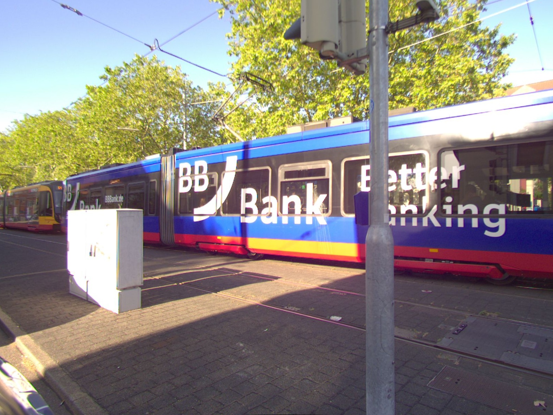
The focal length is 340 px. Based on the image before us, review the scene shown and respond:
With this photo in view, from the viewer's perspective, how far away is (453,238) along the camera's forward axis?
6.20m

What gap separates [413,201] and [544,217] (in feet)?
7.02

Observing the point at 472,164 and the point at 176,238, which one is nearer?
the point at 472,164

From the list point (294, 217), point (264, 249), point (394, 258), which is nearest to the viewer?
point (394, 258)

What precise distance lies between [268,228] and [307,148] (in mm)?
2206

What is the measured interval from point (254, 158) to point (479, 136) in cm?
529

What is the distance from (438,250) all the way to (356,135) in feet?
9.31

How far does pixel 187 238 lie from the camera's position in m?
11.0

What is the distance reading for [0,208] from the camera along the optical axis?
104 feet

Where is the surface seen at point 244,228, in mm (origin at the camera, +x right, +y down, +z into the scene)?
(-855, 542, 9395)

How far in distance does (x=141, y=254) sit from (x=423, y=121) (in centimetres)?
554

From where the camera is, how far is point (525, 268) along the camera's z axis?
5562 millimetres

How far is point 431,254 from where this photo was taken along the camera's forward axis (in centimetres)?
646

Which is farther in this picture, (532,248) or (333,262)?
(333,262)

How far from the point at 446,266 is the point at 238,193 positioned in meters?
5.51

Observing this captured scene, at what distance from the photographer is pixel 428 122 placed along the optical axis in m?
6.54

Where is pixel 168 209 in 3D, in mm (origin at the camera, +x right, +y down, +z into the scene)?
(-3644, 77, 11779)

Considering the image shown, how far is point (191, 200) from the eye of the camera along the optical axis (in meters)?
11.1

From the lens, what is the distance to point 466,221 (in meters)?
6.07

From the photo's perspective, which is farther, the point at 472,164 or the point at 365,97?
the point at 472,164

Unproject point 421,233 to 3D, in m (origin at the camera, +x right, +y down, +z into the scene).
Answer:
(2.80, 0.48, 6.55)

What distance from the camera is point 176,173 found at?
37.9ft

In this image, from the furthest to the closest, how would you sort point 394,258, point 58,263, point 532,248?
point 58,263 > point 394,258 > point 532,248
